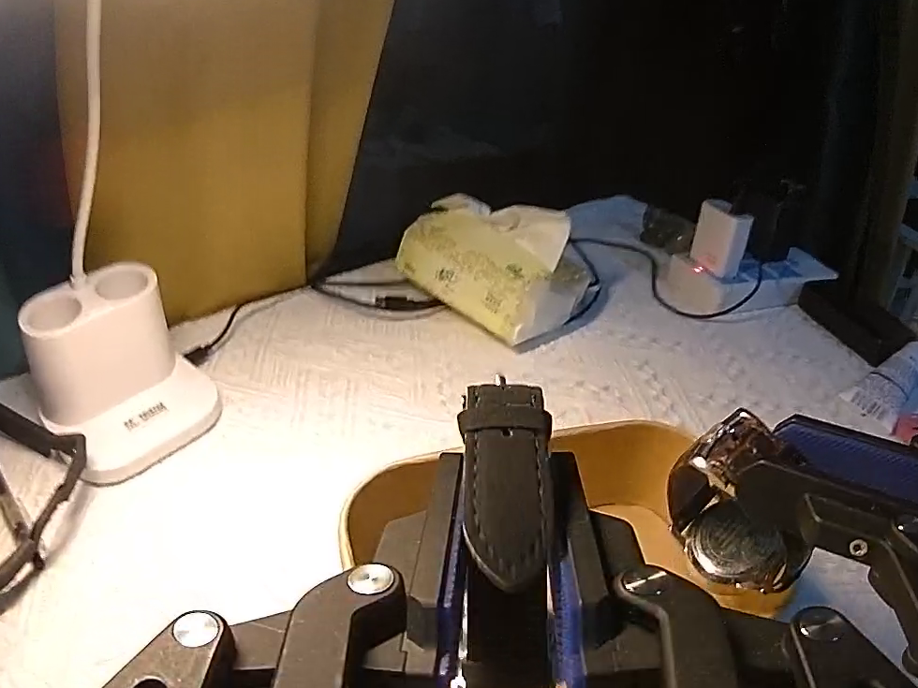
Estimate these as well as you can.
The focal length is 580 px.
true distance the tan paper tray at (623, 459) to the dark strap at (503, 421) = 173 mm
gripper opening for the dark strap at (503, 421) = 15 mm
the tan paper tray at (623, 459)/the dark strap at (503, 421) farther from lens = the tan paper tray
